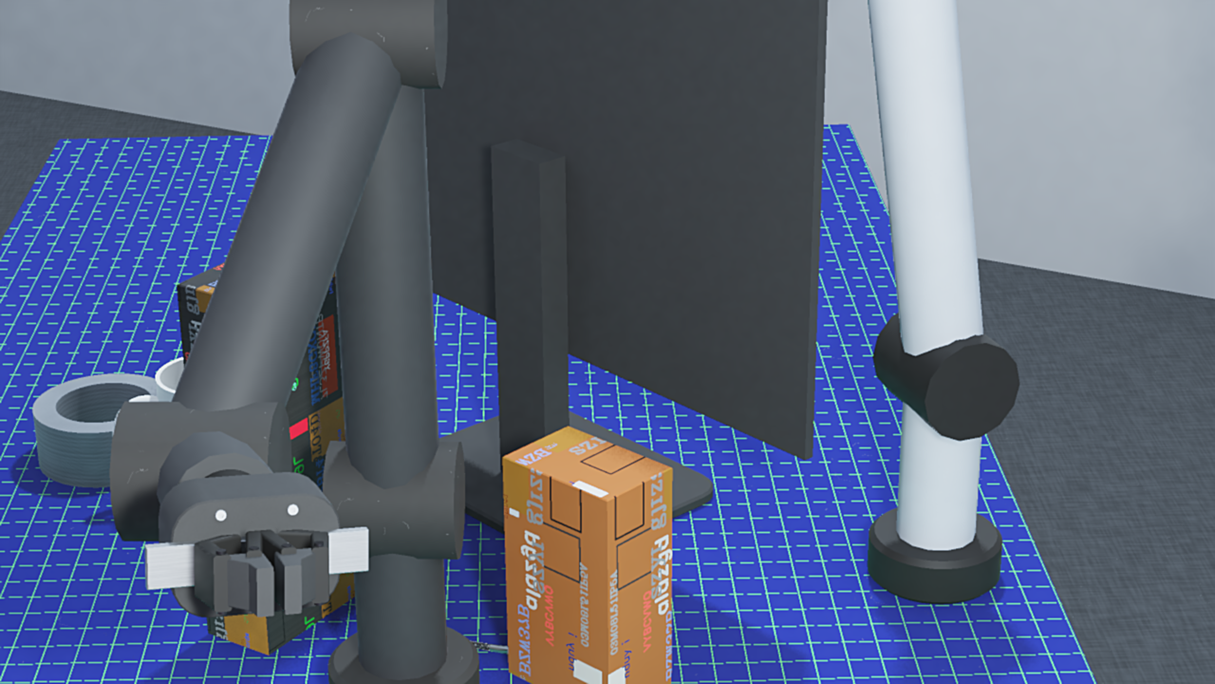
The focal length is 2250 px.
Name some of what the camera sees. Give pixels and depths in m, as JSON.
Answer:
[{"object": "box", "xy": [588, 562], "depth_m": 1.429}]

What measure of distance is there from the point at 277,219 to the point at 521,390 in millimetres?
524

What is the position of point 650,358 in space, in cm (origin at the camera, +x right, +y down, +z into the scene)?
(3.1, 1.2, 163.7)

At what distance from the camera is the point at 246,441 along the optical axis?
3.819ft

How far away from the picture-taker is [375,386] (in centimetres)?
136.5

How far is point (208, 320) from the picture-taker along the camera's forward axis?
1.210 m

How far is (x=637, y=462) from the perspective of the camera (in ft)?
4.746

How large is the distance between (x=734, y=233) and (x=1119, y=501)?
2150 millimetres

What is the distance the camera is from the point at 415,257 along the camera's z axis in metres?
1.340

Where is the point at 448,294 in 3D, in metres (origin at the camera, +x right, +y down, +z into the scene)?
(-0.128, -0.039, 1.807)

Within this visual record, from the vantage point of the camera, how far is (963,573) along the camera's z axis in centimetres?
158.8

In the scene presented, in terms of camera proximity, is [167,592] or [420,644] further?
[167,592]

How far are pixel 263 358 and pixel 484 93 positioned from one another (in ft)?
1.789

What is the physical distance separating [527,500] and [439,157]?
15.96 inches

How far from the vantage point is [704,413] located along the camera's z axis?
1608mm

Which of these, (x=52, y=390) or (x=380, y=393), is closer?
(x=380, y=393)

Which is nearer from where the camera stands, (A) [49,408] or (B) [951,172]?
(B) [951,172]

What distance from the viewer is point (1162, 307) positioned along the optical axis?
13.935 ft
